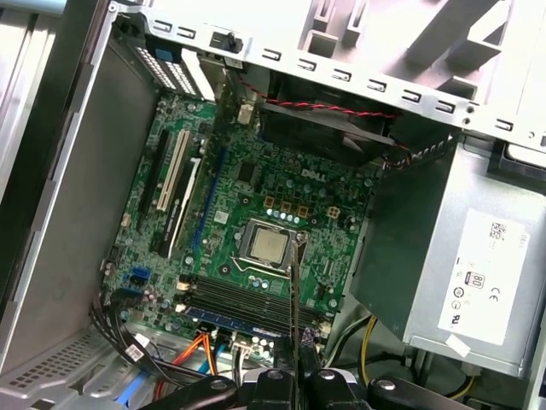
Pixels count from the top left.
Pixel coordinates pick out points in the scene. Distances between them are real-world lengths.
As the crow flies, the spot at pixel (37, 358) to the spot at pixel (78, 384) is 0.051 meters.
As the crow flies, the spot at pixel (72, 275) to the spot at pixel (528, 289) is 0.350 meters.
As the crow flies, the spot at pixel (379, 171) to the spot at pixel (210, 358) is 0.254 meters.
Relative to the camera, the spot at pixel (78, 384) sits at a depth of 0.254 meters.
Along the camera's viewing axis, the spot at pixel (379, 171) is 0.367 meters out.
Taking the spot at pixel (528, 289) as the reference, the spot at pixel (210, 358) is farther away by 0.094 meters.
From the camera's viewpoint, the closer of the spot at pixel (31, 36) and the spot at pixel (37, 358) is the spot at pixel (37, 358).
